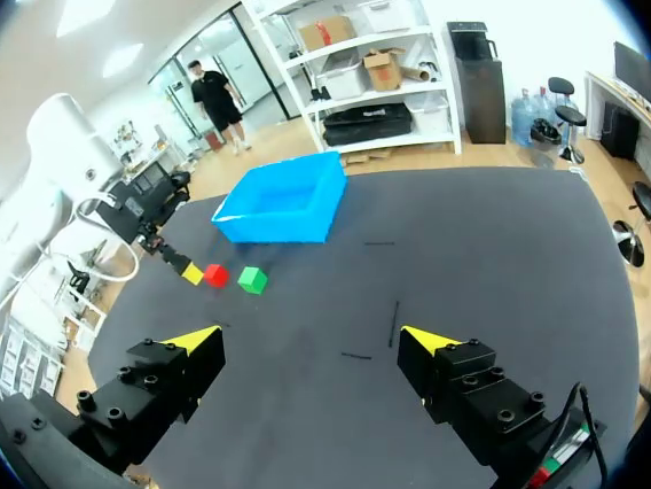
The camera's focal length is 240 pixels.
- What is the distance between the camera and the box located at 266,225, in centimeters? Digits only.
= 39.3
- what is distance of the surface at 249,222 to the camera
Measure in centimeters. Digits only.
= 39.6
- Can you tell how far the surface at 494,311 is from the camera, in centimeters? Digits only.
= 21.8
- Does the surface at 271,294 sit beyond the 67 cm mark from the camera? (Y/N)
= N
